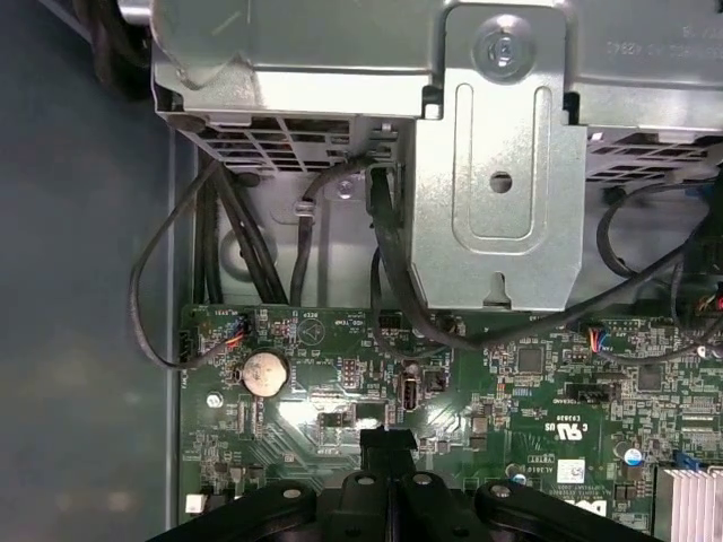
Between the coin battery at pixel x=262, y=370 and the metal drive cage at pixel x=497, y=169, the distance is thirteen centimetres.
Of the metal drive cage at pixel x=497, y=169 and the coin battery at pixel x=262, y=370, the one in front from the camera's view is the metal drive cage.
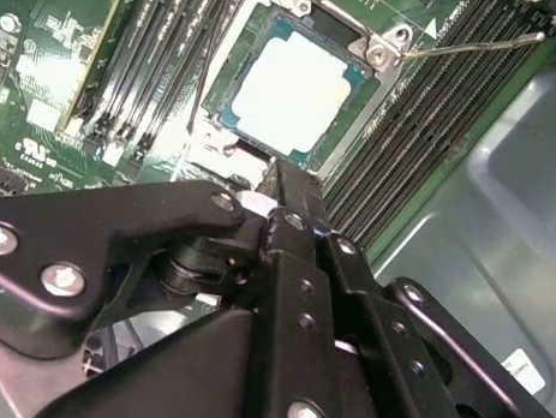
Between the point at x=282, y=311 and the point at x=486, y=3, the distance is eighteen centimetres.
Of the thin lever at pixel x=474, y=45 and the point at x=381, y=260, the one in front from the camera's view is the thin lever at pixel x=474, y=45.
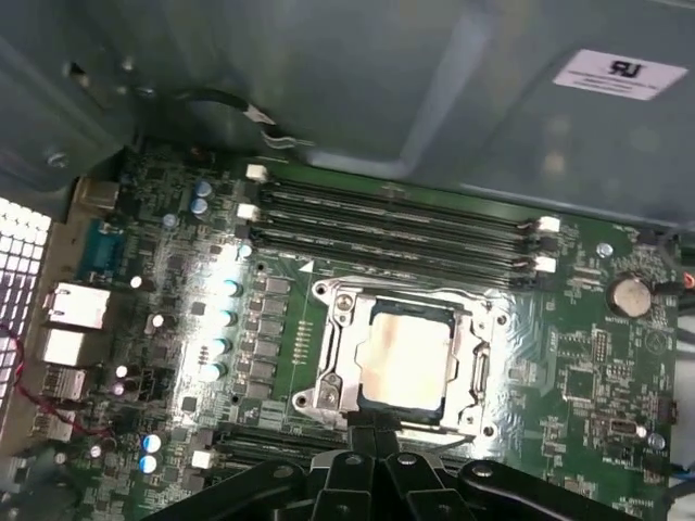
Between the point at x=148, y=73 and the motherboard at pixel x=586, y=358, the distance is twenty-five centimetres.
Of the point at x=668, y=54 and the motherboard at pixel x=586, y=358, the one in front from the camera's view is the point at x=668, y=54.
